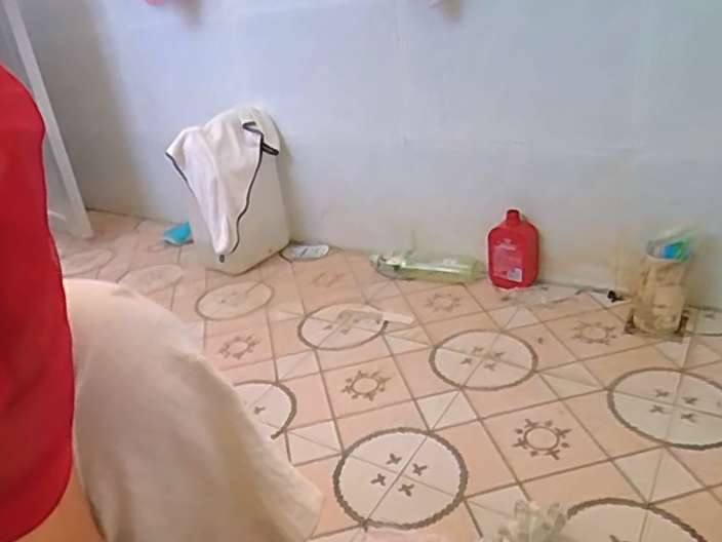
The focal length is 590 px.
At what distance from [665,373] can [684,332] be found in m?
0.136

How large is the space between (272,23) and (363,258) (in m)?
0.570

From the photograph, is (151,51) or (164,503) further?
(151,51)

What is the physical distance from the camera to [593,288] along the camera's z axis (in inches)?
45.15

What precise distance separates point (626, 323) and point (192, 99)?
3.698ft

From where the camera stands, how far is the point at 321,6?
1.246 m

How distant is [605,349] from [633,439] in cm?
21.4

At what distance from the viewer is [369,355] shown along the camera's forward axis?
1.057m

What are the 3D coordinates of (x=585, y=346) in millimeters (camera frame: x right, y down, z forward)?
(379, 127, 1004)

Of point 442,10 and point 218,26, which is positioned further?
point 218,26

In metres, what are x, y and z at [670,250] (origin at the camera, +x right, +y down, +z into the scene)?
(0.507, -0.033, 0.974)

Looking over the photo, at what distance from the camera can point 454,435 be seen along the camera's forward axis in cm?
85.5

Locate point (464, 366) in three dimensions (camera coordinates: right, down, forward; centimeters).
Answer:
(17.2, 16.0, 99.0)

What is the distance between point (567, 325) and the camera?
1055 millimetres

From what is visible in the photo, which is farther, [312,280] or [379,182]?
[379,182]

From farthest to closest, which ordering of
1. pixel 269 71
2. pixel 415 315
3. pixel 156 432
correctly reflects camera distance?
pixel 269 71
pixel 415 315
pixel 156 432

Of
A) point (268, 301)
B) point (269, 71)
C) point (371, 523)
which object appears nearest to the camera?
point (371, 523)

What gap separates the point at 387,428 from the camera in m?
0.887

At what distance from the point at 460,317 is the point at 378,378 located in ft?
0.808

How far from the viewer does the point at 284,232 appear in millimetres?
1420

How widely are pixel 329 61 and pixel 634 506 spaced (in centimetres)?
105.2

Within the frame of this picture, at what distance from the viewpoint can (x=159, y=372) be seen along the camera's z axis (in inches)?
12.30

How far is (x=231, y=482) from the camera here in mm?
357
